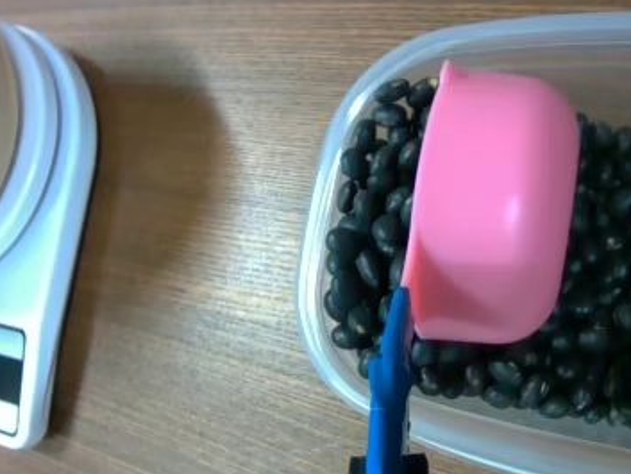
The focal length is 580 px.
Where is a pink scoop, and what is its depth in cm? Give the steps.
Location: (494, 195)
Edge pixels: (472, 340), (511, 76)
Size in the image = sqrt((511 - 472)^2 + (340 - 76)^2) = 267 px
True size: about 6.5 cm
Depth = focal length * true size / size in the image = 580 * 6.5 / 267 = 14.1 cm
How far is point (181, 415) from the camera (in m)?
0.27
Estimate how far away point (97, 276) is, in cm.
30.3
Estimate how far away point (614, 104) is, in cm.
16.8
